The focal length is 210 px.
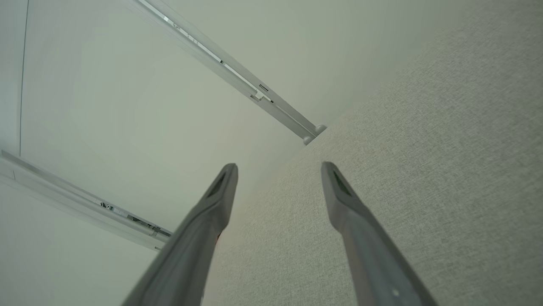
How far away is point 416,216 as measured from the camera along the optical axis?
189mm

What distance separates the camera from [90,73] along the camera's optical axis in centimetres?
75.6

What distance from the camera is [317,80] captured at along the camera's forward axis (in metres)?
0.701

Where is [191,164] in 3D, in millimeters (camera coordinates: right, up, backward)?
(-366, -56, -961)

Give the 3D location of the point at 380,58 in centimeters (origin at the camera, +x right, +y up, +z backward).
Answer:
(34.0, 29.2, -64.4)

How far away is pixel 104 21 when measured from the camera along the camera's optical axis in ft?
2.150

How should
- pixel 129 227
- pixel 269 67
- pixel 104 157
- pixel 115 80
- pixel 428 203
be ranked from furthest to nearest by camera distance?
pixel 129 227 → pixel 104 157 → pixel 115 80 → pixel 269 67 → pixel 428 203

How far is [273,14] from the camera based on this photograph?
1.987 feet

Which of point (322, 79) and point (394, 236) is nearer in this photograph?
point (394, 236)

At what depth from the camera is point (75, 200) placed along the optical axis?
105.9cm

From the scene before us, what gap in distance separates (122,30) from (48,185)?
3.061ft

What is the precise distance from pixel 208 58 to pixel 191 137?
1.091 ft

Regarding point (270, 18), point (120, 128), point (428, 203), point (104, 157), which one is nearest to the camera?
point (428, 203)

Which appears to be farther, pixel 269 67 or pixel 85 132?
pixel 85 132

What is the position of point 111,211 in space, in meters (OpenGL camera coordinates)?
(-0.905, -0.337, -1.160)

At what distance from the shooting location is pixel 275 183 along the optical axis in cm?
49.2

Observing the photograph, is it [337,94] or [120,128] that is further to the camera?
[120,128]

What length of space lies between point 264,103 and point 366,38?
1.255 ft

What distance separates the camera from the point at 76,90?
0.798 metres

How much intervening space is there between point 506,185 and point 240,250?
41.2cm

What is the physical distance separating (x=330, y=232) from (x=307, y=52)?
0.574m

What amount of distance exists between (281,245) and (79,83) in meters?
0.977

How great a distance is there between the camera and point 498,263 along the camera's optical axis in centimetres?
13.0
